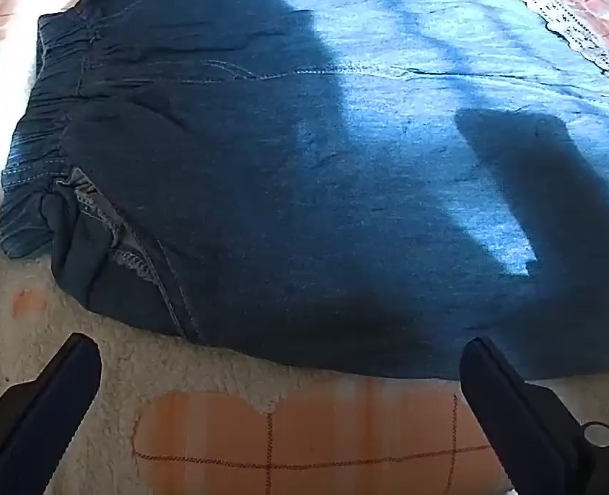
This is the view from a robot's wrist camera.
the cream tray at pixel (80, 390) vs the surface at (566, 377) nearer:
Cream tray not visible
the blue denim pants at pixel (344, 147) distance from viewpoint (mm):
217
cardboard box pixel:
No cardboard box in view
